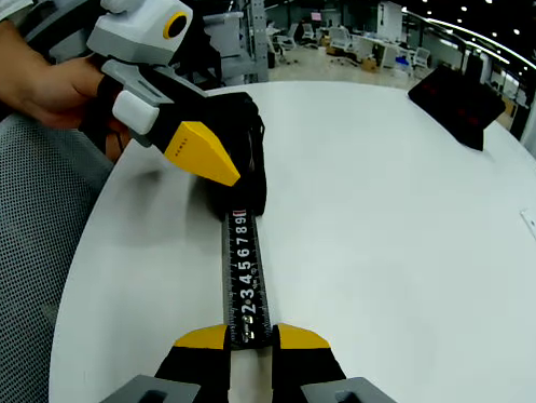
From the viewpoint of this photo, the tape measure is 11.2 cm away.
The tape measure measures 2.3 cm across.
